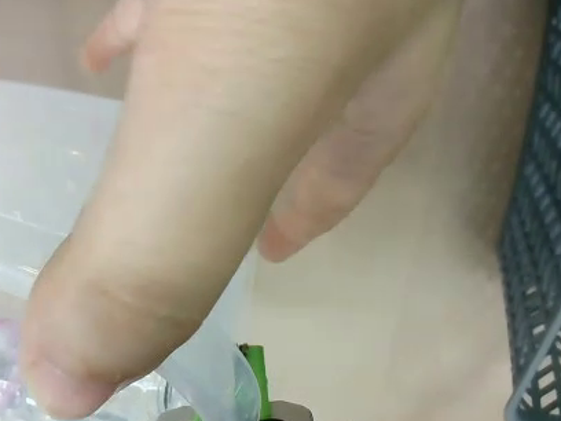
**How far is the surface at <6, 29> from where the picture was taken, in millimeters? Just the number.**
276

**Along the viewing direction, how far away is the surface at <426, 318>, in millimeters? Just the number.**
346

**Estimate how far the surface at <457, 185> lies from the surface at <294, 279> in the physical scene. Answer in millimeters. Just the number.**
130

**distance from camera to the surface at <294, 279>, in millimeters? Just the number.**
347

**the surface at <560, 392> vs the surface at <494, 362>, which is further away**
surface at <494, 362>

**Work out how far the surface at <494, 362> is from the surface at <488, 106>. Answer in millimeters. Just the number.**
207

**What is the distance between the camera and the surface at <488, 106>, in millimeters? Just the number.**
260

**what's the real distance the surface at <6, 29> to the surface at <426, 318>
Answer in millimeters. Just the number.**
349

